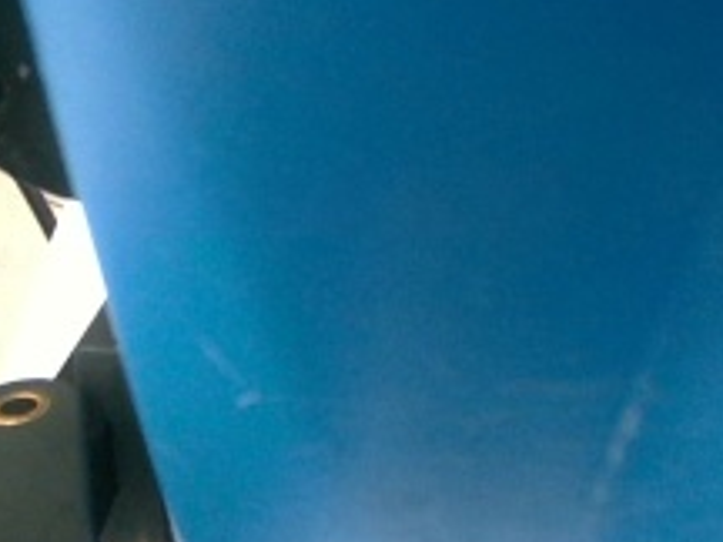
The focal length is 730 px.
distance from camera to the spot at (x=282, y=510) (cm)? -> 6.5 cm.
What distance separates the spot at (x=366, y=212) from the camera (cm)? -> 4.4 cm.
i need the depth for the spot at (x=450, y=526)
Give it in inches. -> 2.6 in.
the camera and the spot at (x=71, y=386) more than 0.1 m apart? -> No.
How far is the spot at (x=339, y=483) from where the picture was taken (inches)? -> 2.4 in.
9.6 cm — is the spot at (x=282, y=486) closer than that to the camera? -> Yes.
